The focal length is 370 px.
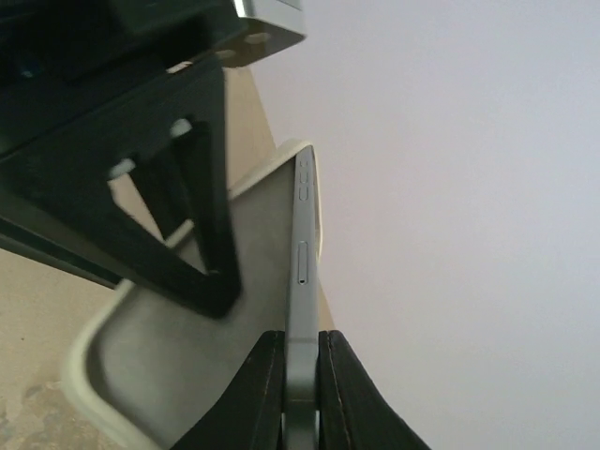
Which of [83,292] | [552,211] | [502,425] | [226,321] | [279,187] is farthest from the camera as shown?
[502,425]

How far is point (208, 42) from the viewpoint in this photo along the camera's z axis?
3.27 inches

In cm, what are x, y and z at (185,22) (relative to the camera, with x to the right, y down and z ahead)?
(-2.4, -4.1, 7.5)

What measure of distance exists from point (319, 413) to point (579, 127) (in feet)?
1.450

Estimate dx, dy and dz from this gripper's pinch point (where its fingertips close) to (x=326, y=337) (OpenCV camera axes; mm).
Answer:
(5, -7, -11)

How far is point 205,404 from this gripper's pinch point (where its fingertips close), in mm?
37

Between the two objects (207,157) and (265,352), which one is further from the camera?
(207,157)

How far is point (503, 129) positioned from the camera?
42.1 centimetres

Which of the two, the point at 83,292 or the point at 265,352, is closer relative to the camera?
the point at 265,352

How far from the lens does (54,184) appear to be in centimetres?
6.6

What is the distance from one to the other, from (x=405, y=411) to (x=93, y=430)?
0.407 m

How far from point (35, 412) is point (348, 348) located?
309mm

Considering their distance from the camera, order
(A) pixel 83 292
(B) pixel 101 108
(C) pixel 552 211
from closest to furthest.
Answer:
(B) pixel 101 108
(A) pixel 83 292
(C) pixel 552 211

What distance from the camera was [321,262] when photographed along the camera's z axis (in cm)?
59.6

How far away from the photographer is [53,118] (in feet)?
0.214

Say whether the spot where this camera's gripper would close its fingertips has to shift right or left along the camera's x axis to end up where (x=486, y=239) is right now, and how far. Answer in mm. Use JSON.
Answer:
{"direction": "right", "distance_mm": 225}

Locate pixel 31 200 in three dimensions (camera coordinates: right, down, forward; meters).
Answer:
(-0.047, -0.004, 0.063)

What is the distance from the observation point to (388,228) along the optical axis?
1.705 ft

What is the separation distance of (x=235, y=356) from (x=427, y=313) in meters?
0.428

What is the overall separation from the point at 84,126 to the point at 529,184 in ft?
1.490

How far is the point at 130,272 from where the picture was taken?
87 mm

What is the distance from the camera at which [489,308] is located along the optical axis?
17.55 inches

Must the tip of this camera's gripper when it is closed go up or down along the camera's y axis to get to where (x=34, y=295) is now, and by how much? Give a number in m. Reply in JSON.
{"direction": "down", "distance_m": 0.027}

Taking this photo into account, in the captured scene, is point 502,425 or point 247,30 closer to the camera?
point 247,30

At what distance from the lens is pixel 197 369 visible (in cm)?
10.9

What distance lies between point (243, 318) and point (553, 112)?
0.422m

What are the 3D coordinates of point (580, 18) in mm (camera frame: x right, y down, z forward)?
(286, -209, 371)
